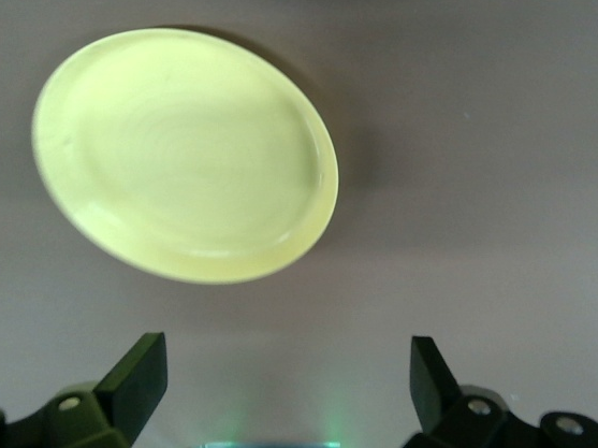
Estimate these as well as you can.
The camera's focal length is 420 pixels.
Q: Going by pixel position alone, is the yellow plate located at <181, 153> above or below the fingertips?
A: above
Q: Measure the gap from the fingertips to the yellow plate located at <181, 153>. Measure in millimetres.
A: about 157 mm
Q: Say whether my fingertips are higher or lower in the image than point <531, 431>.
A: higher
